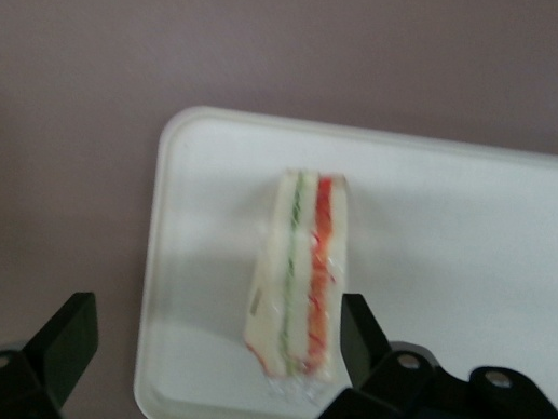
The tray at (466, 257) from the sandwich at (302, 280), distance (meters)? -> My estimate is 0.148 m.
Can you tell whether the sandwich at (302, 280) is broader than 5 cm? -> yes
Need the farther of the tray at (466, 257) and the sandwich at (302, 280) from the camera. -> It would be the tray.
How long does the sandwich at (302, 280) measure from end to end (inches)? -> I'd put the sandwich at (302, 280) at 5.9 in.
